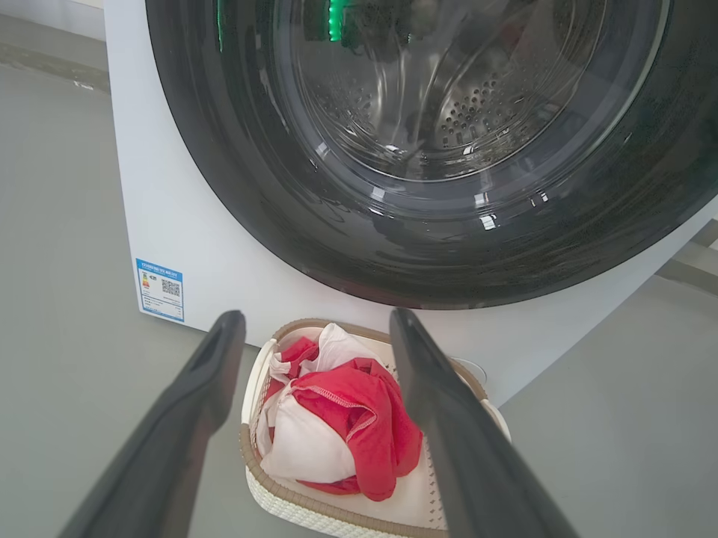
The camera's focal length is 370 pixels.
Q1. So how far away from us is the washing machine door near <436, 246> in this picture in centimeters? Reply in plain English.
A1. 40.5 centimeters from the camera.

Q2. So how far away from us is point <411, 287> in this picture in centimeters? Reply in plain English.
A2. 42.1 centimeters from the camera.

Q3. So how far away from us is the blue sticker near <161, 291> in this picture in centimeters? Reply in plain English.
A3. 55.3 centimeters from the camera.

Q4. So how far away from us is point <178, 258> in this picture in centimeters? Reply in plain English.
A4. 50.5 centimeters from the camera.

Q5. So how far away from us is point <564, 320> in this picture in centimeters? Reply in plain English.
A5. 48.9 centimeters from the camera.

